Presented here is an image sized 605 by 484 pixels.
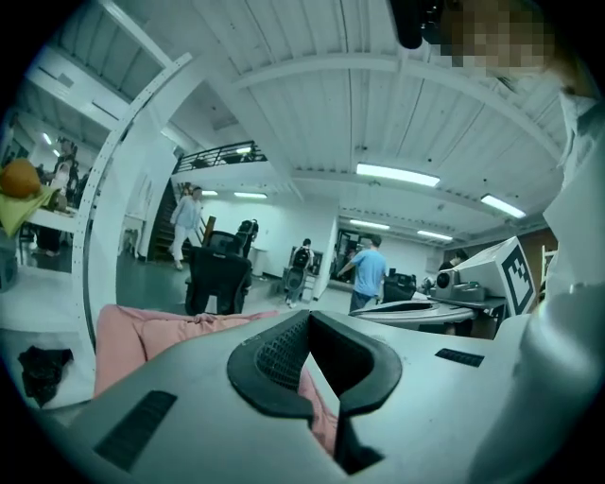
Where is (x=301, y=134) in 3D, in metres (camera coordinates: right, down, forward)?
(-0.071, -1.606, 1.840)

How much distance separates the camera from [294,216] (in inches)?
157.81

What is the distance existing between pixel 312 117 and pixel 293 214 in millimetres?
2688

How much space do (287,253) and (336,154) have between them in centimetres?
269.3

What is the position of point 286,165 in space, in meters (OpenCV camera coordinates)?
(-0.367, -1.470, 2.554)

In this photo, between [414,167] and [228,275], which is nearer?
[228,275]

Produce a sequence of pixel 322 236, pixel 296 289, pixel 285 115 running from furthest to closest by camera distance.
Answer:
pixel 322 236
pixel 296 289
pixel 285 115

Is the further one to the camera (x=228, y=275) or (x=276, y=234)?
(x=276, y=234)

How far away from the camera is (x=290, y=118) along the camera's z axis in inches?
62.00

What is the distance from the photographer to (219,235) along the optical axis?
1.14 m

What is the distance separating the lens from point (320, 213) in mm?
3886

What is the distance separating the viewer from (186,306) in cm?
101.2

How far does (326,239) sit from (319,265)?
0.70 m

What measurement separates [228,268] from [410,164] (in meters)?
2.69

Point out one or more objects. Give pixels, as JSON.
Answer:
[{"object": "pink chair", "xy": [141, 332]}]

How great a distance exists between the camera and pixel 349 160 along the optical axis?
2155mm

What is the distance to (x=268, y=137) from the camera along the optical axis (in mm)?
1835

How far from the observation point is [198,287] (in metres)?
1.01
